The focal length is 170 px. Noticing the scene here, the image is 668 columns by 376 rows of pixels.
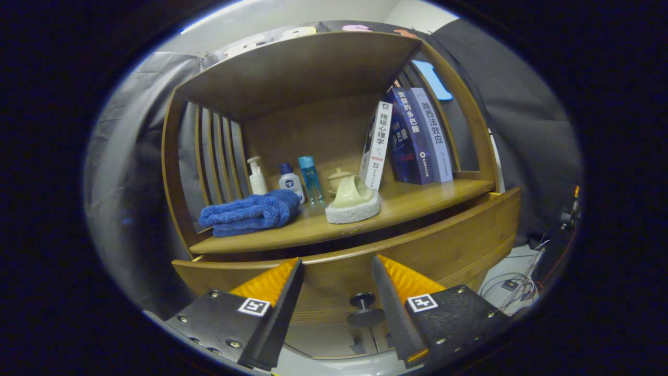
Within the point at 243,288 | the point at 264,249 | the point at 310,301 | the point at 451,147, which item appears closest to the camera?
the point at 243,288

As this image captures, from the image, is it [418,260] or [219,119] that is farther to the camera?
[219,119]

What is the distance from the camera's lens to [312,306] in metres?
0.15

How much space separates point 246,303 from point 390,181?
0.51m

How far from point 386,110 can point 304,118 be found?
0.29 m

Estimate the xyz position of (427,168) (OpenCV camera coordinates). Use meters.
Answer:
(0.194, -0.064, 0.332)

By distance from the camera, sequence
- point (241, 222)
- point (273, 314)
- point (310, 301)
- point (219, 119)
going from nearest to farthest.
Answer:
point (273, 314) → point (310, 301) → point (241, 222) → point (219, 119)

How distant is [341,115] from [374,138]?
23.3 centimetres

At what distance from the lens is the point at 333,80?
14.83 inches

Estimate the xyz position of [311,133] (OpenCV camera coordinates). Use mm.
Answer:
(-86, -229, 520)

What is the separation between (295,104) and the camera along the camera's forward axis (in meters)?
0.49

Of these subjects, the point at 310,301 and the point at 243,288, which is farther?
the point at 310,301

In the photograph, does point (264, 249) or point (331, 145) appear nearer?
point (264, 249)

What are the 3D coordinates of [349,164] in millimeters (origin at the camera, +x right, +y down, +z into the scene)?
(37, -110, 532)

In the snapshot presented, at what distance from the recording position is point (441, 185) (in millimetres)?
289

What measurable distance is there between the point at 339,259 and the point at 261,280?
0.07 m

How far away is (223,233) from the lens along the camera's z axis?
0.25 meters

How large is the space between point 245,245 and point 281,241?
0.06 m

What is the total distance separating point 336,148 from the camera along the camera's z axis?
52.7 cm

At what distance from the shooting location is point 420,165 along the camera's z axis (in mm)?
334

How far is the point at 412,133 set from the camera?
0.32 m

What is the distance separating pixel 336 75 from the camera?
352 millimetres
